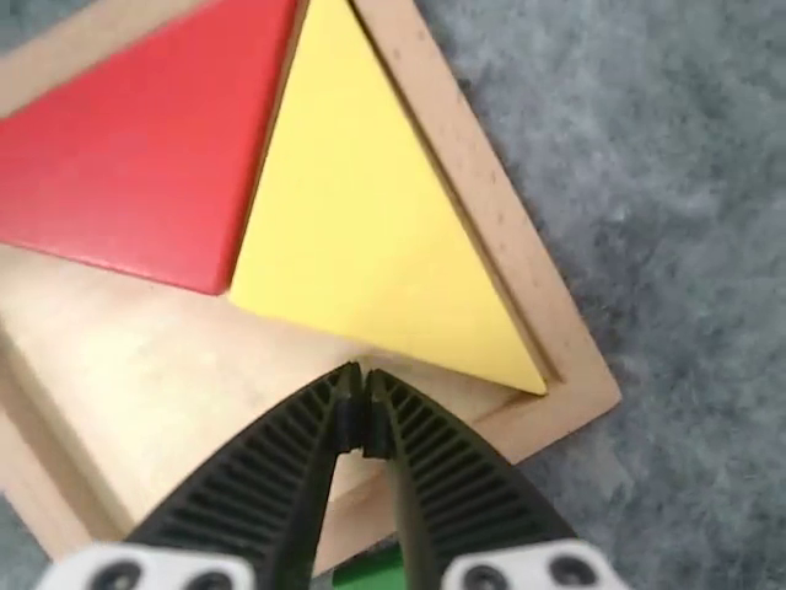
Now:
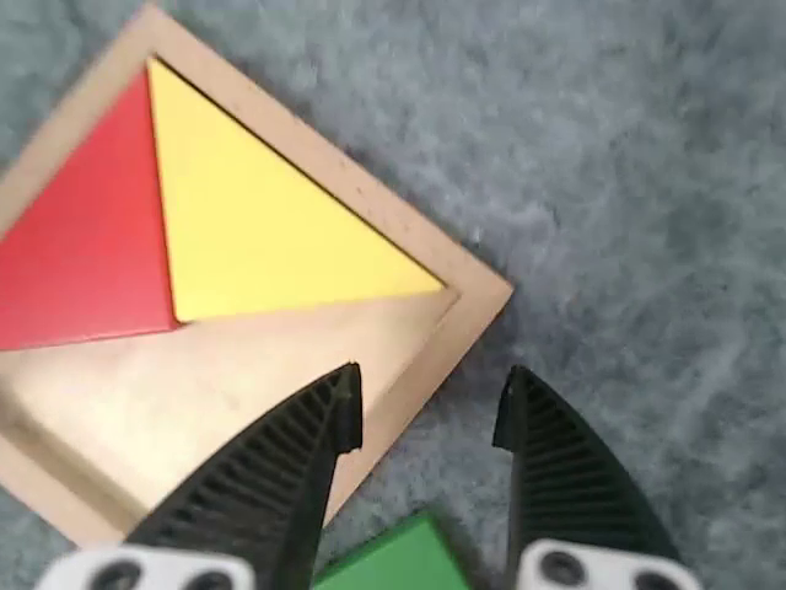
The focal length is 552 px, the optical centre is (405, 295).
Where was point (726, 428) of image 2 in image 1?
out of view
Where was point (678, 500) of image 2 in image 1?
[752, 560]
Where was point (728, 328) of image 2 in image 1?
out of view
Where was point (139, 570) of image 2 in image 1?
on the gripper
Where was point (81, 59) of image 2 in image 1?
out of view
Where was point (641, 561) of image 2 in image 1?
on the gripper
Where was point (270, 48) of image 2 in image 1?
out of view
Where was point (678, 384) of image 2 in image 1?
out of view
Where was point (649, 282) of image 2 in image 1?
out of view
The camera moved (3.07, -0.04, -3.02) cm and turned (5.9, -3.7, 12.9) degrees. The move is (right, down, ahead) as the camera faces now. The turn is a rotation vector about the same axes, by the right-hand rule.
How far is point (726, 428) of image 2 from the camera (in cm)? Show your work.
In image 1: out of view, so can't triangulate
Estimated depth ~ 14.8 cm
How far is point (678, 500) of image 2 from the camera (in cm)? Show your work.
In image 1: (752, 560)
Lens distortion: small
Without the rotation = (752, 560) rotated by (-5.9, 3.7, -12.9) degrees = (887, 549)
Shift in x = 887 - 678 = 209 px
Pixels from centre = 887 - 405 = 482 px
Depth = (focal length * move right - pixels from centre * move ahead) / shift = (552 * 3.07 - 482 * (-3.02)) / 209 = (1694.64 - (-1455.64)) / 209 = 3150.28 / 209 = 15.1 cm
